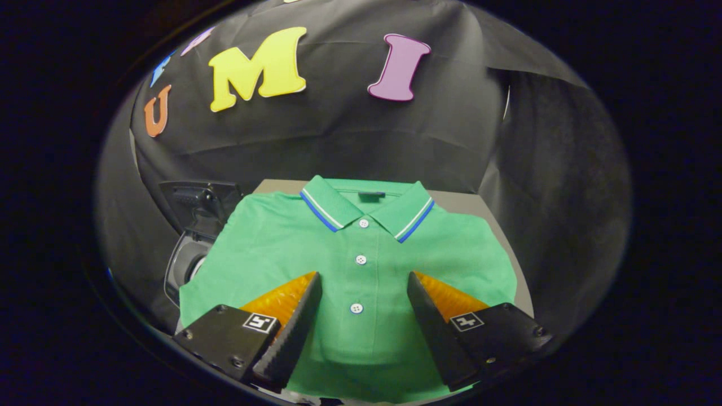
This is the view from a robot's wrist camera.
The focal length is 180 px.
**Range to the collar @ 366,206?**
about 0.243 m

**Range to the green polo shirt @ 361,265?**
about 0.173 m

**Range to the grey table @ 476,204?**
about 0.286 m

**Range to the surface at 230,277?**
about 0.147 m

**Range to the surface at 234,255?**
about 0.171 m

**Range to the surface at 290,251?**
about 0.182 m

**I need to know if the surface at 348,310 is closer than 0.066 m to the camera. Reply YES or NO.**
NO

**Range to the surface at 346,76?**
about 0.401 m

